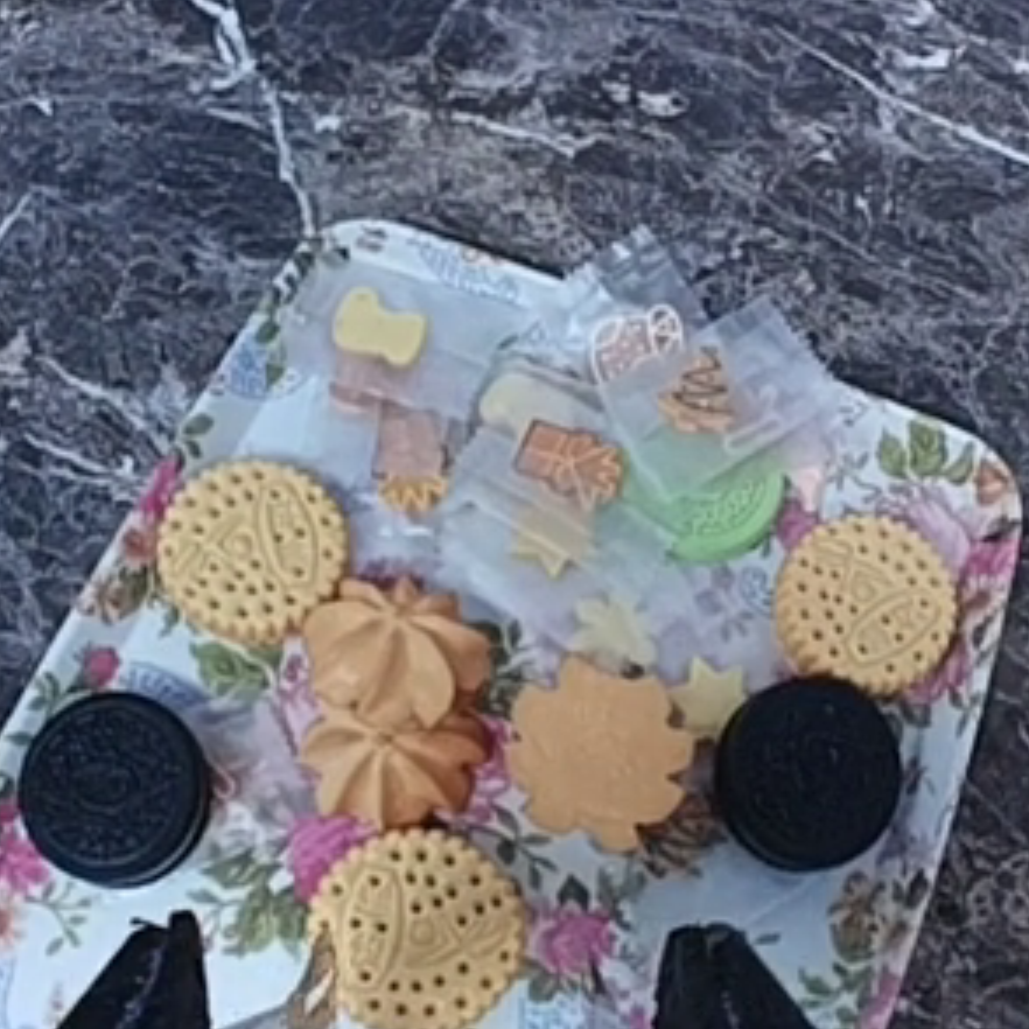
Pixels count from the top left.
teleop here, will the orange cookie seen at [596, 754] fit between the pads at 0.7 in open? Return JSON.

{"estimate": false}

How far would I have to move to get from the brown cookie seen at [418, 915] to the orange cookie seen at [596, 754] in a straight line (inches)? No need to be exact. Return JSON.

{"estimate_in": 2}

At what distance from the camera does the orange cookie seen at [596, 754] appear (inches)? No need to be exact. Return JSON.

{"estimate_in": 10}

